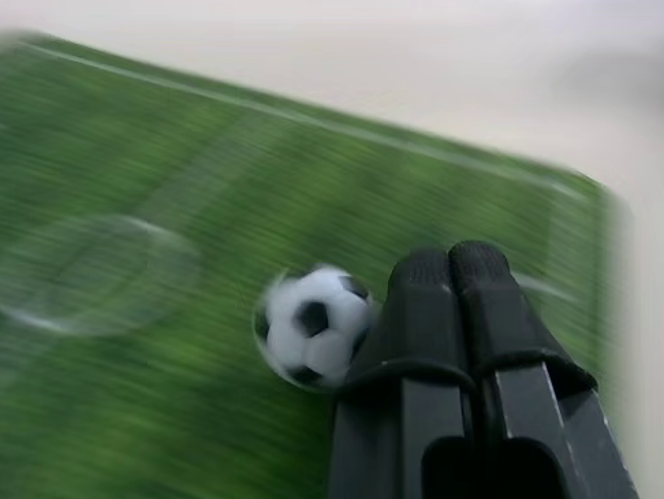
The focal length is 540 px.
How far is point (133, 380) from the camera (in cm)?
11.0
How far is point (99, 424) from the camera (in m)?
0.103
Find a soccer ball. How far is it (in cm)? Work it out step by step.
Pixel: (314, 319)
Edge pixels: (283, 376), (337, 268)
Size in the image = sqrt((337 - 283)^2 + (376 - 268)^2) = 121 px
Physical size ≈ 2.3 cm
Distance = focal length * physical size / size in the image = 540 * 2.3 / 121 = 10.3 cm
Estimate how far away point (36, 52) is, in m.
0.225
